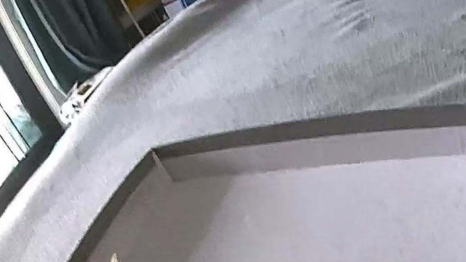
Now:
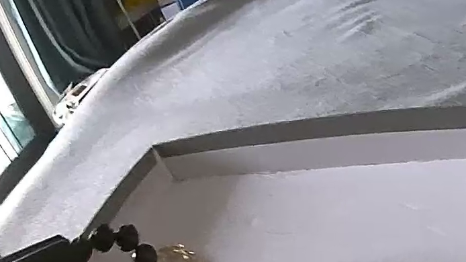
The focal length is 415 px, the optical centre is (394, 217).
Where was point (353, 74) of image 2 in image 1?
[344, 73]
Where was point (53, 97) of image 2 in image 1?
[59, 97]
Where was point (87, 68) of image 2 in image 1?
[92, 67]
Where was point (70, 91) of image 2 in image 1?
[76, 90]
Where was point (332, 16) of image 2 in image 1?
[327, 14]
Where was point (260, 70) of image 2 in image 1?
[256, 70]
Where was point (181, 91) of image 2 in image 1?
[181, 92]
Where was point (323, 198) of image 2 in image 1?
[310, 196]
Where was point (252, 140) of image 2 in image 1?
[243, 142]
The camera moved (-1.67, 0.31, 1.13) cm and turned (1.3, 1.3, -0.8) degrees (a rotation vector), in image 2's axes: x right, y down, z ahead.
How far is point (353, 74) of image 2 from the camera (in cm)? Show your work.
Same point in image 1: (344, 73)
Lens distortion: too large to triangulate
Depth by eye ≈ 36.6 cm
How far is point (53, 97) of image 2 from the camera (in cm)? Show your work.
Same point in image 1: (59, 97)
Lens distortion: too large to triangulate
Depth by eye ≈ 139.5 cm
